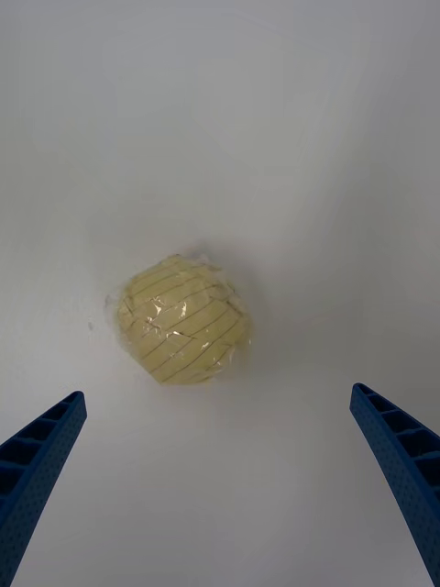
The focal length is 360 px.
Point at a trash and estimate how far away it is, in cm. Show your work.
Pixel: (183, 319)
Edge pixels: (141, 272), (223, 366)
Size in the image = sqrt((223 - 141)^2 + (366 - 272)^2) = 125 px
True size: about 6.1 cm
Depth = focal length * true size / size in the image = 360 * 6.1 / 125 = 17.6 cm
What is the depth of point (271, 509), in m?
0.22
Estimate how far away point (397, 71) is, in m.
0.23
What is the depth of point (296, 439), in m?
0.22
